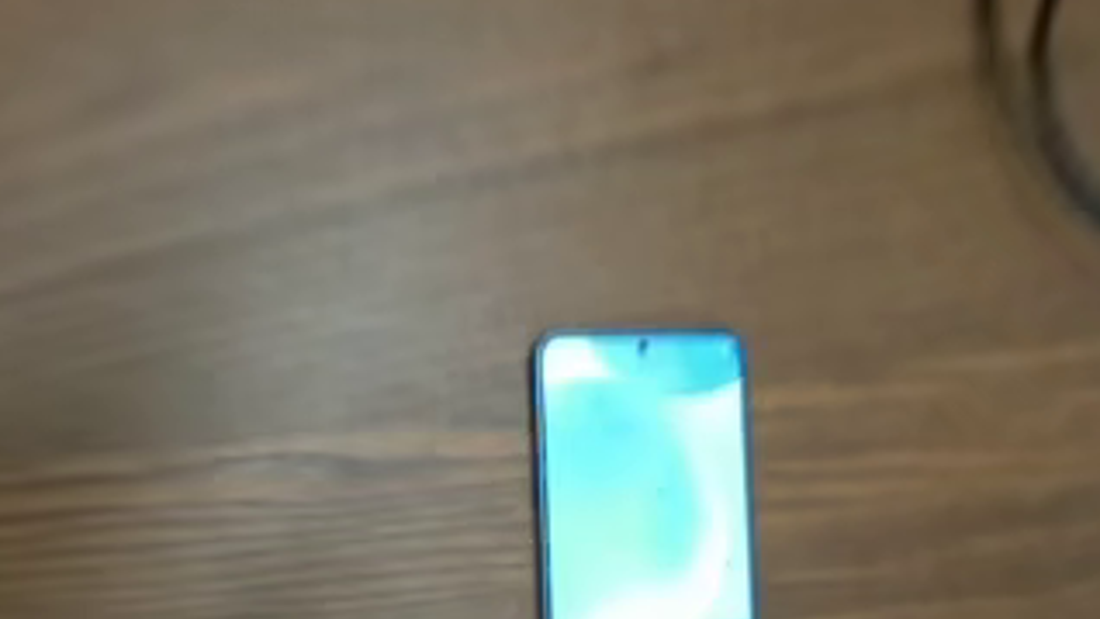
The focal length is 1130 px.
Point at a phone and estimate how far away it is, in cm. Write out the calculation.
Location: (638, 389)
Endpoints: (544, 571), (751, 563)
Apparent span = sqrt((751 - 544)^2 + (571 - 563)^2) = 207 px
Actual span ≈ 7.3 cm
Distance from the camera = focal length * actual span / apparent span = 1130 * 7.3 / 207 = 39.9 cm
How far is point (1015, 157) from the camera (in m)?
0.425
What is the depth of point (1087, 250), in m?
0.430
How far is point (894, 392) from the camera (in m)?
0.409
